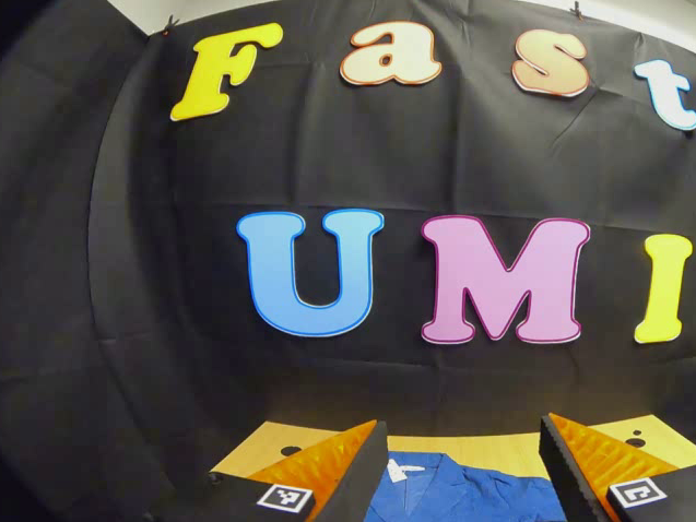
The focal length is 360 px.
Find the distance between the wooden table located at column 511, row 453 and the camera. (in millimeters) 621 millimeters
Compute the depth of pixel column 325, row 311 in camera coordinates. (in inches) 30.4 inches
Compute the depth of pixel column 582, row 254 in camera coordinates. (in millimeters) 644 millimeters
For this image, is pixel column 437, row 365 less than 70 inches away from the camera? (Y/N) Y
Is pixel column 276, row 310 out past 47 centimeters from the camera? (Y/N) Y
